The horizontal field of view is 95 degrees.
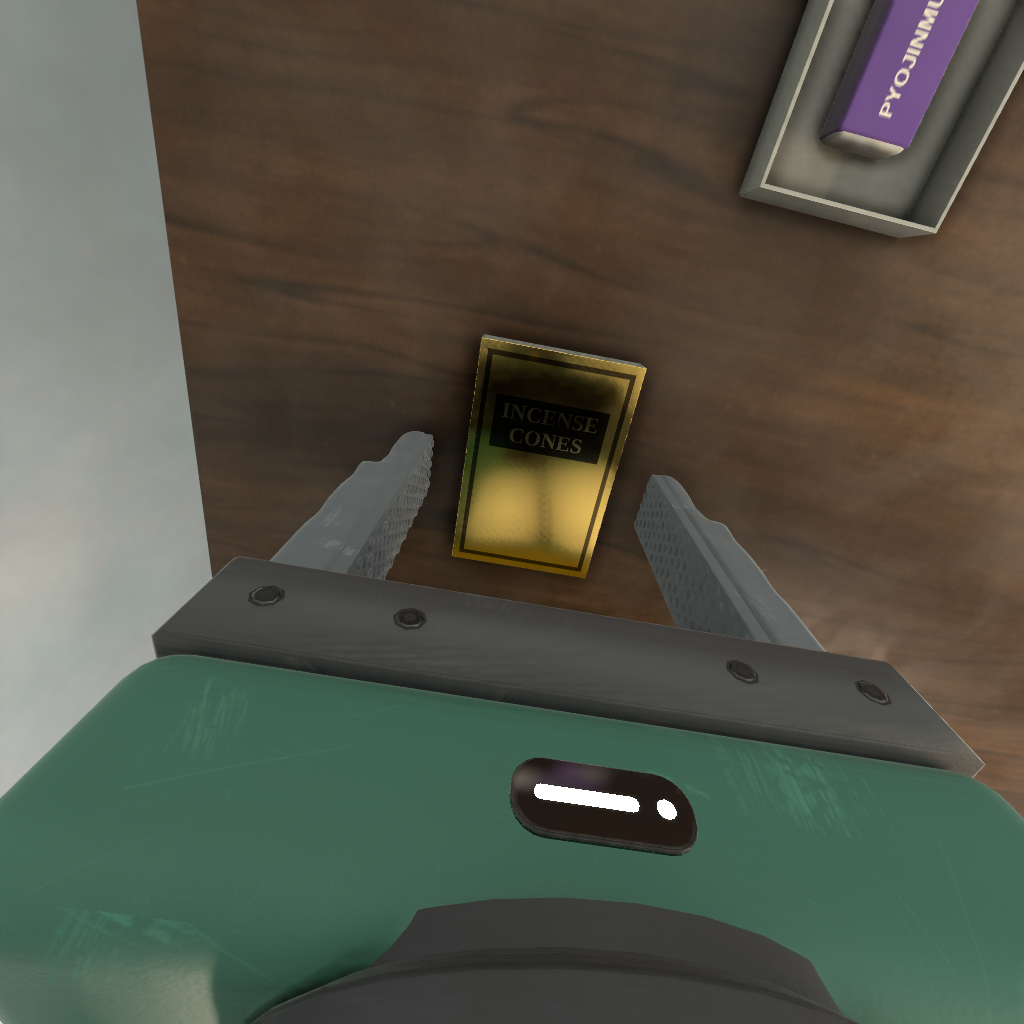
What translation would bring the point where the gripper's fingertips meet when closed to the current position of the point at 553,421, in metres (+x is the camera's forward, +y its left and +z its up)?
(-0.002, -0.006, 0.024)

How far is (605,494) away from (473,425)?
0.062 metres

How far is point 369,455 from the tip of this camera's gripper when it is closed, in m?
0.076

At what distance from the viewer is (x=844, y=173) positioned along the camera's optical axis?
15.4cm

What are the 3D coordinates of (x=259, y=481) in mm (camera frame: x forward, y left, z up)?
(211, 114, 14)

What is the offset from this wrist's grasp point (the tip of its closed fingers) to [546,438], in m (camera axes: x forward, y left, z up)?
(0.002, -0.004, 0.018)

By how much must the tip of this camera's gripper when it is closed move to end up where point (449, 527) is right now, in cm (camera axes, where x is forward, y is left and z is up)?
(3.3, 3.9, -1.9)

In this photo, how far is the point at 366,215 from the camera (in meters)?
0.165

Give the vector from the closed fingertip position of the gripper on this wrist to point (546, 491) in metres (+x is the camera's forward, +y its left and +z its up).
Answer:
(0.012, -0.004, -0.003)

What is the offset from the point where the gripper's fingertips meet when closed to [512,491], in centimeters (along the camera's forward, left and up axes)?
(1.2, 1.0, -0.3)

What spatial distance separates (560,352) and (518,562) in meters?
0.092

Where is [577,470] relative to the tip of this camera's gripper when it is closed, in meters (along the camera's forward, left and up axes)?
(0.007, -0.017, 0.005)

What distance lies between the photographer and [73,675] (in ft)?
1.526

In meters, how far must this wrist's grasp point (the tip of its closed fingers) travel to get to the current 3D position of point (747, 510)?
0.099

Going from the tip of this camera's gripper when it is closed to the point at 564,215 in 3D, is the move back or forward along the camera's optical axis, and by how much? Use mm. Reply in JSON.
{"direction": "back", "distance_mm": 22}

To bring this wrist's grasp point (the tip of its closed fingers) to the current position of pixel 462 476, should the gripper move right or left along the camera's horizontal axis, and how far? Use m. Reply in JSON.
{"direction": "left", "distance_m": 0.032}

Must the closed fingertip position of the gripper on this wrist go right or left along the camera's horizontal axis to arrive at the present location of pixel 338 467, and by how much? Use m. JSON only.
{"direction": "left", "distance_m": 0.087}

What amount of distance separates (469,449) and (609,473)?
0.190ft

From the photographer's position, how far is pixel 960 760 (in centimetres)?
6.2

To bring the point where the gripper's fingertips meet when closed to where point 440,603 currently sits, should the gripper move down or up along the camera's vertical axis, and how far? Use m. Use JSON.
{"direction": "down", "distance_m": 0.026}
